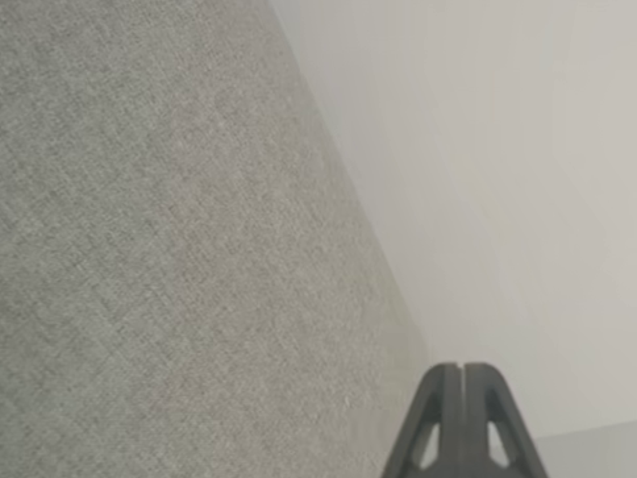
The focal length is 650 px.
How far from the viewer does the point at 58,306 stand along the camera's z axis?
0.19 meters

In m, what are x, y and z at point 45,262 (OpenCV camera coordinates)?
(-0.072, 0.007, 0.195)

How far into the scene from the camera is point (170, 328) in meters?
0.22

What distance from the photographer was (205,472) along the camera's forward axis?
216 mm

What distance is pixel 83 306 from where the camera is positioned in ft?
0.65

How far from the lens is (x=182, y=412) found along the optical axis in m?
0.22

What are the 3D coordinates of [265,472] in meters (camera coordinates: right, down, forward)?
(-0.019, 0.083, 0.238)

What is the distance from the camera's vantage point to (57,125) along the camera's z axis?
0.21 metres

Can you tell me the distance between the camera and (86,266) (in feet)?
0.67

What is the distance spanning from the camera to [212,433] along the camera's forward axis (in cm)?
22.3

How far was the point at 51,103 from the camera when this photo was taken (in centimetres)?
21.6
